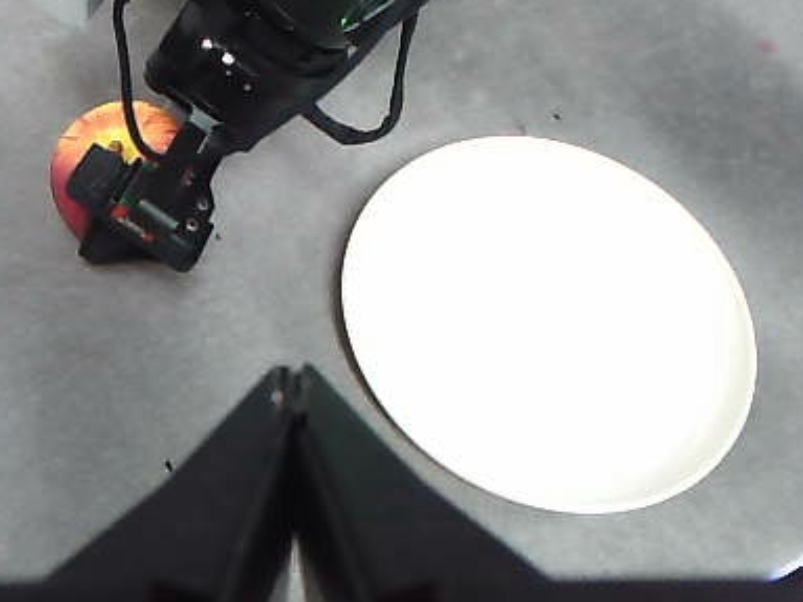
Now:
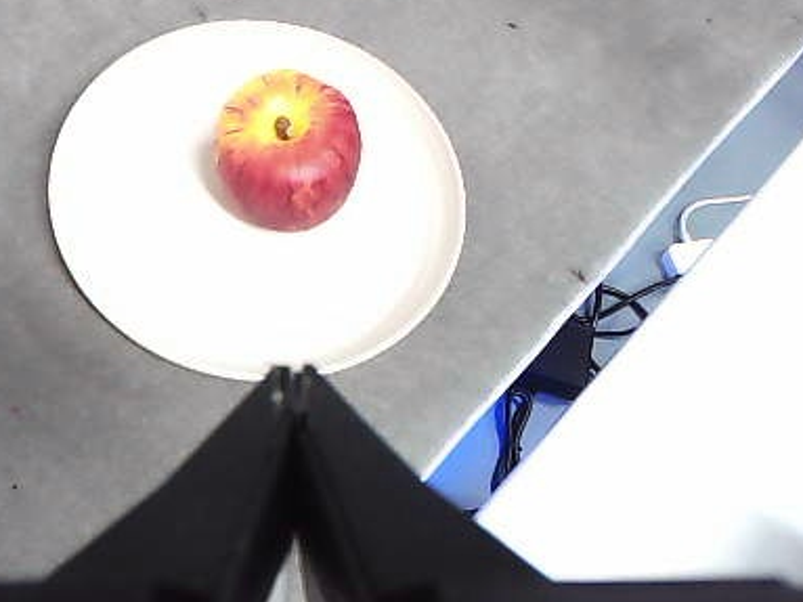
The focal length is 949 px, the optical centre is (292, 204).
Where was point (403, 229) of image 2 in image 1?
[677, 395]
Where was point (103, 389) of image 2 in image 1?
hidden
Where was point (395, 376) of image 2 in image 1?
[631, 540]
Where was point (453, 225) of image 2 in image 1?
[733, 408]
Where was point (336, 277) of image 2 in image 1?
[595, 420]
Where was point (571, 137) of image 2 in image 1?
out of view
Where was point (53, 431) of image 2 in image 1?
hidden
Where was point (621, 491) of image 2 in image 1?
out of view
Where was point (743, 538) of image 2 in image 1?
out of view
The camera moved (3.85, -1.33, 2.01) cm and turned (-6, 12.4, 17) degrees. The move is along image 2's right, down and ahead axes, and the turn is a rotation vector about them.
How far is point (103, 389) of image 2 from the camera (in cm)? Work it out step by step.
Same point in image 1: hidden, so can't triangulate
Depth ≈ 42.8 cm
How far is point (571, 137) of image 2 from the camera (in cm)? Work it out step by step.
Same point in image 1: out of view, so can't triangulate
Depth ≈ 52.4 cm
